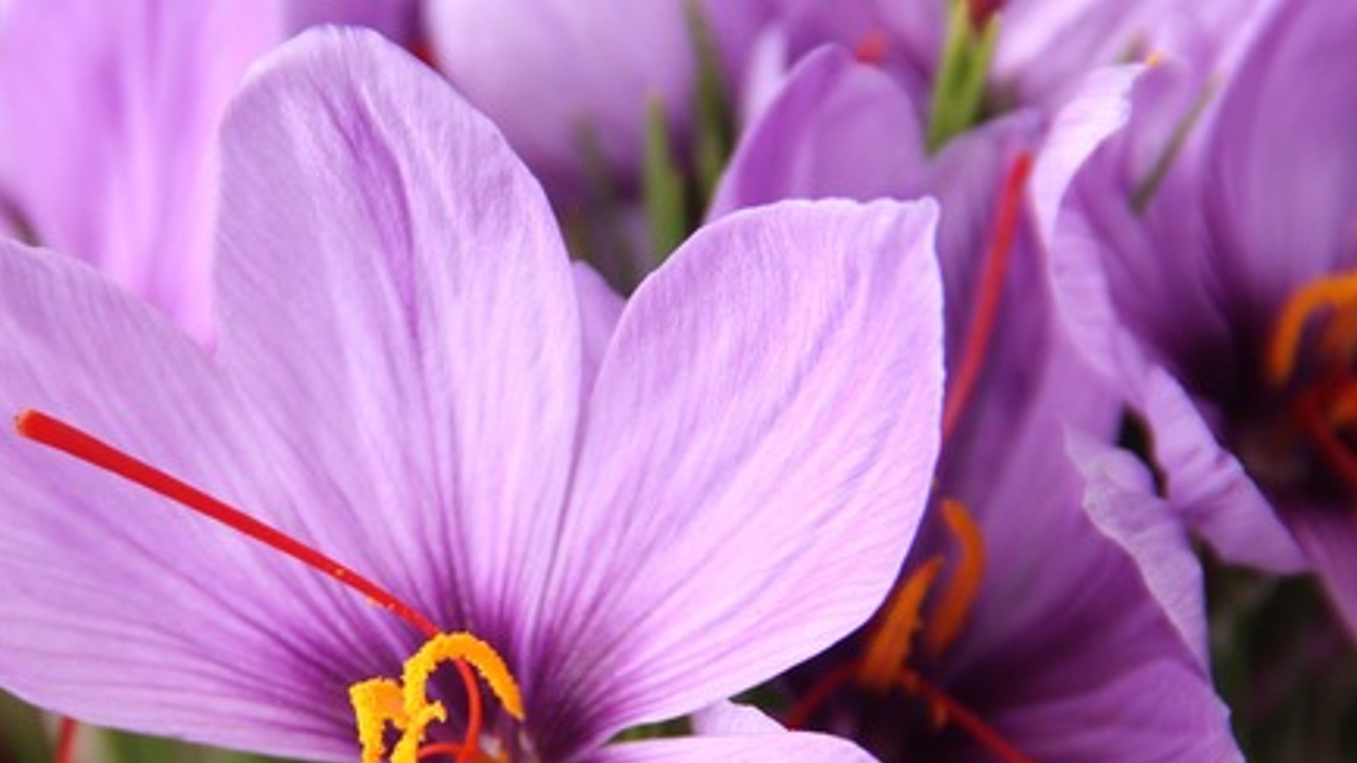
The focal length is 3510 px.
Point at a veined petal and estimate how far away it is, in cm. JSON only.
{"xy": [398, 320], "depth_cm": 18.7}
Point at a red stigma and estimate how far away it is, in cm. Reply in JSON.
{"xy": [207, 508], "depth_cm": 18.5}
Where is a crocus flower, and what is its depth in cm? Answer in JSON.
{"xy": [398, 648], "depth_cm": 19.8}
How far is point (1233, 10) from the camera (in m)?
0.200
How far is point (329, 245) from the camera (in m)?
0.185
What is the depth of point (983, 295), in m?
0.197
